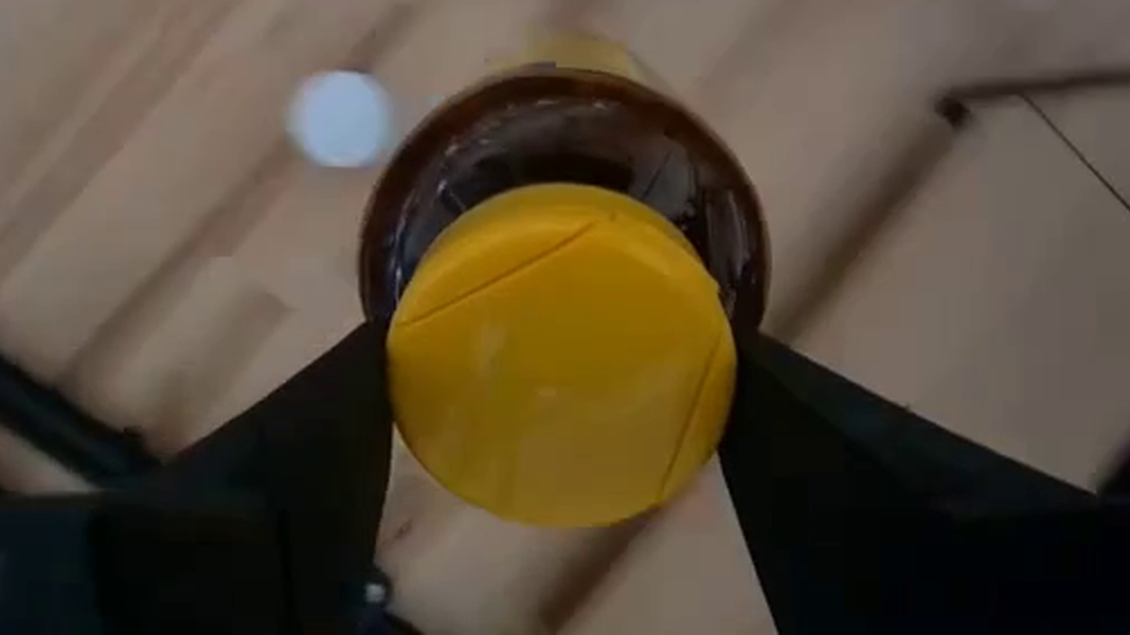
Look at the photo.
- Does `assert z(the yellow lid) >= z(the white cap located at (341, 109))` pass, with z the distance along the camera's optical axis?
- no
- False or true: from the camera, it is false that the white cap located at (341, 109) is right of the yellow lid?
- true
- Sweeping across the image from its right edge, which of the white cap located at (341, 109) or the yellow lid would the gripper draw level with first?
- the yellow lid
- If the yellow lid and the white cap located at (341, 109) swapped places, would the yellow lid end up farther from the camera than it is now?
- yes
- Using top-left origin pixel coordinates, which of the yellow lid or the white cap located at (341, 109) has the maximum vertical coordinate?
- the yellow lid
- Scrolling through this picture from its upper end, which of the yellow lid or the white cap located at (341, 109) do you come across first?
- the white cap
